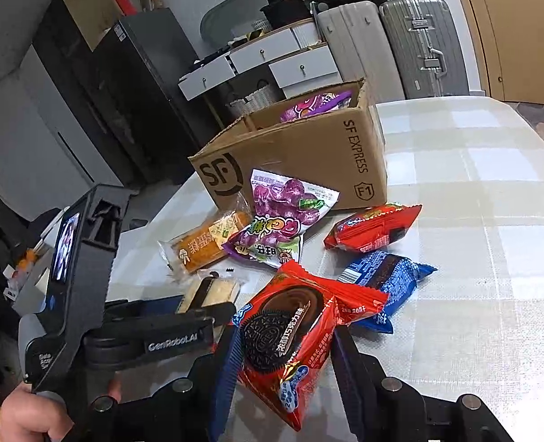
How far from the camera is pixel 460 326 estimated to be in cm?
13.6

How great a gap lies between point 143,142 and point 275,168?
220.3 centimetres

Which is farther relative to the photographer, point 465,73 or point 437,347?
point 465,73

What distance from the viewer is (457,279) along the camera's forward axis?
0.16 meters

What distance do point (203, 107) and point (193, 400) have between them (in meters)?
2.03

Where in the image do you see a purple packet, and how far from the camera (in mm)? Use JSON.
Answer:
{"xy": [318, 107], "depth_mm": 270}

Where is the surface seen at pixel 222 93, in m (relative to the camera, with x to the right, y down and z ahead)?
(-0.330, -0.864, 1.680)

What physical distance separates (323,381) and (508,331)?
130 mm

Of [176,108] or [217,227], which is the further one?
[176,108]

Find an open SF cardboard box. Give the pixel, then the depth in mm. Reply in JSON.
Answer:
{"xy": [309, 153], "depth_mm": 241}

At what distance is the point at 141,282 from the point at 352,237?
289 mm

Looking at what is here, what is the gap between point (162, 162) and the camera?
2180 mm

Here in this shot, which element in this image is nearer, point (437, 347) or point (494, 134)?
point (437, 347)

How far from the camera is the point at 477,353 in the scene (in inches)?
4.63

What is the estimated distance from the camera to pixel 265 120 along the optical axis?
0.39 meters

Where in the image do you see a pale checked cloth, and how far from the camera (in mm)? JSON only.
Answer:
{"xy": [496, 270], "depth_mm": 150}

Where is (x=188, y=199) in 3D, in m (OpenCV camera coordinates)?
(-0.148, -0.042, 0.475)

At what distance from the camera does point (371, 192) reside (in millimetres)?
242

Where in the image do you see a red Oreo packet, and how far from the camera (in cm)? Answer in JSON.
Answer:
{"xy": [291, 341], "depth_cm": 10.8}

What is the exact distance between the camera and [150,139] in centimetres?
201.1

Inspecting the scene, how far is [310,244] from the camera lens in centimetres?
25.7
